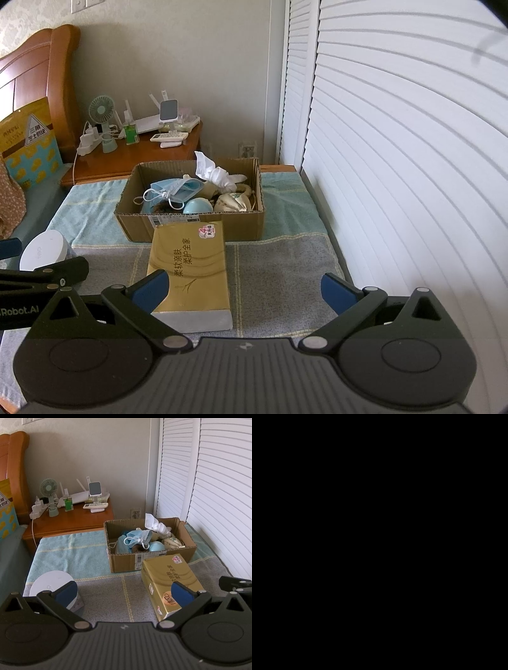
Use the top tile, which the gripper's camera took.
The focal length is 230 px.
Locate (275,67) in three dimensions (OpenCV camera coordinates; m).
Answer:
(0.117, -0.597, 0.795)

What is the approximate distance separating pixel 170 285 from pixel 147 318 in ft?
0.603

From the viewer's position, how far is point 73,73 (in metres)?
0.682

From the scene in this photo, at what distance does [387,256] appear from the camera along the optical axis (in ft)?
0.773

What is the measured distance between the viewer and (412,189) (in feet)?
0.621

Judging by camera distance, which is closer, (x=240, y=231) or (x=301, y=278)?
(x=301, y=278)

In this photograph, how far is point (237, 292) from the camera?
29.9 centimetres

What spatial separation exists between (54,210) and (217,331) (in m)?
0.737

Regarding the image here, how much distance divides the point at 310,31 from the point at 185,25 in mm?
594

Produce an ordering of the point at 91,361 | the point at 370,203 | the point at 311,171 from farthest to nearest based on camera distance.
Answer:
the point at 311,171
the point at 370,203
the point at 91,361

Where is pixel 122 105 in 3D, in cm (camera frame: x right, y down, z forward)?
(-54.0, -49.1, 84.5)

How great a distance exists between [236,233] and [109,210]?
0.902ft

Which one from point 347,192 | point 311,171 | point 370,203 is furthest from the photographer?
point 311,171

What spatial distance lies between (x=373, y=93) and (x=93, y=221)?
0.514 metres

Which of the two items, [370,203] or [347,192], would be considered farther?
[347,192]

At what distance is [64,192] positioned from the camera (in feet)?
2.189

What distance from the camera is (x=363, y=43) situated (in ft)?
0.725

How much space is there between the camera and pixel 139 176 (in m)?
0.411

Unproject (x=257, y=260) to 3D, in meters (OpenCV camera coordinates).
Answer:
(0.016, 0.059, 0.335)

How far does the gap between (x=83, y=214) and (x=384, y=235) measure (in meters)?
0.532

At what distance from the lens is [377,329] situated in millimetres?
57

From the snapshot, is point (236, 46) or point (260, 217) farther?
point (236, 46)

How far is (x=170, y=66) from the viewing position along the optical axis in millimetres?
772
